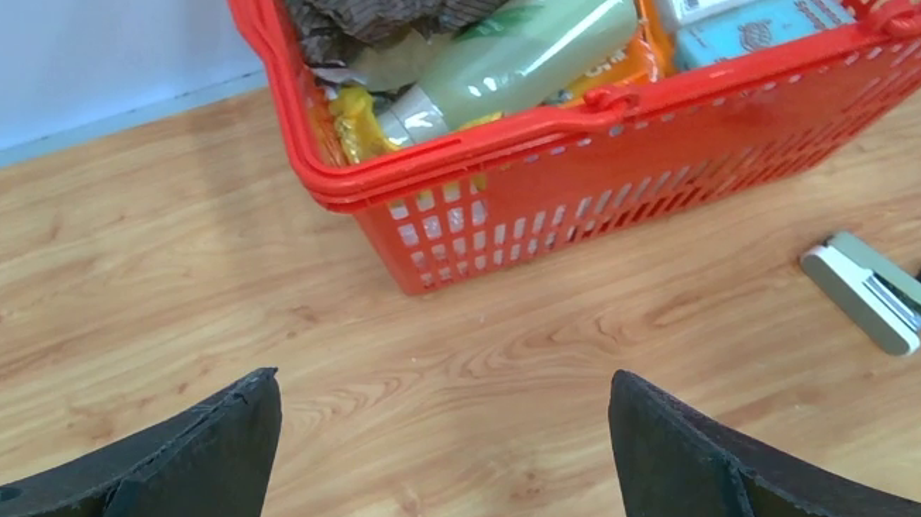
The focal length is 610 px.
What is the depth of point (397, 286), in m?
0.51
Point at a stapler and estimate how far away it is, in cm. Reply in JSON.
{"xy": [887, 303], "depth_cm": 46.8}
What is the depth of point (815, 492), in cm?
7.9
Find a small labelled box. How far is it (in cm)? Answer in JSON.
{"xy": [796, 14], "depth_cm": 42.7}
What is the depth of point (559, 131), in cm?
27.9
